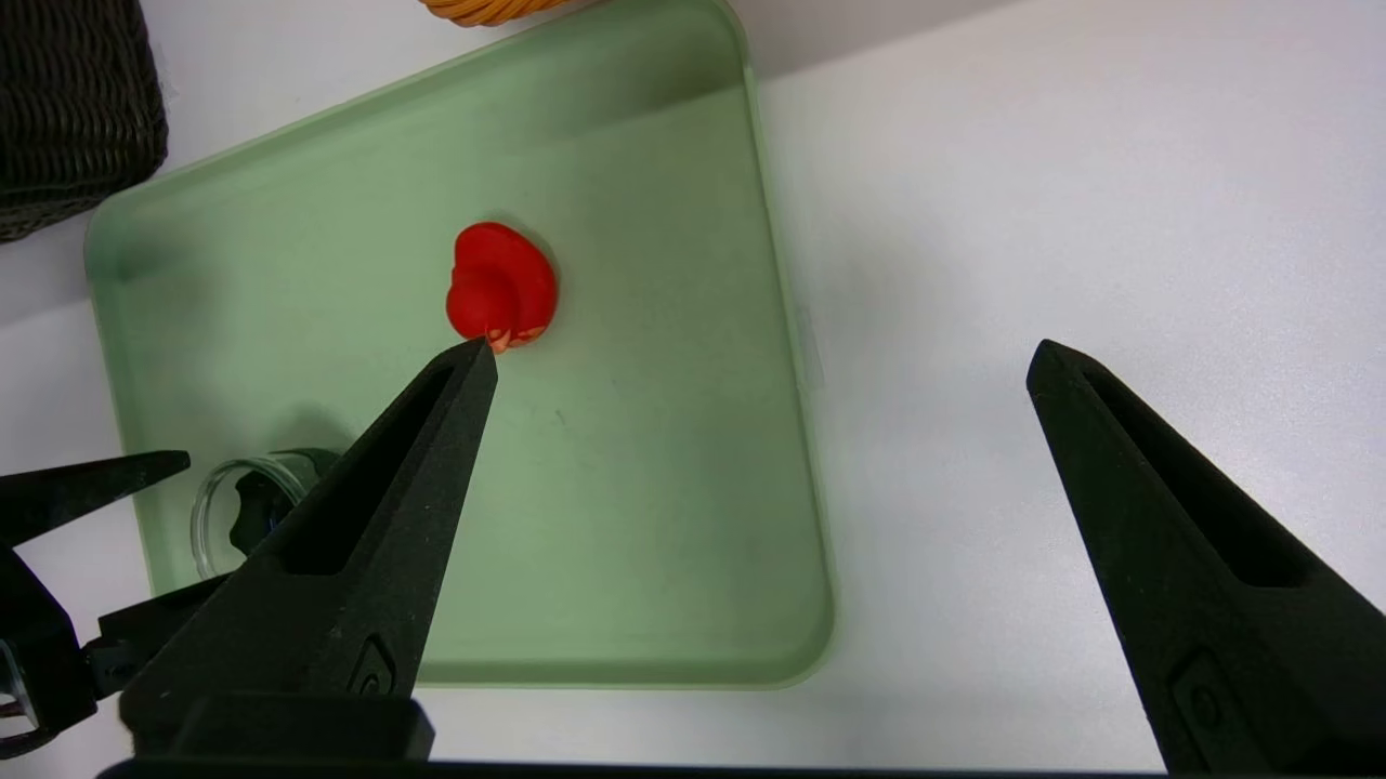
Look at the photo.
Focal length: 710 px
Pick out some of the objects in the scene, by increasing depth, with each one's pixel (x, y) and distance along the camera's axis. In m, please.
red rubber duck: [504, 290], 0.274 m
green tray: [641, 507], 0.294 m
black wicker basket: [82, 118], 0.330 m

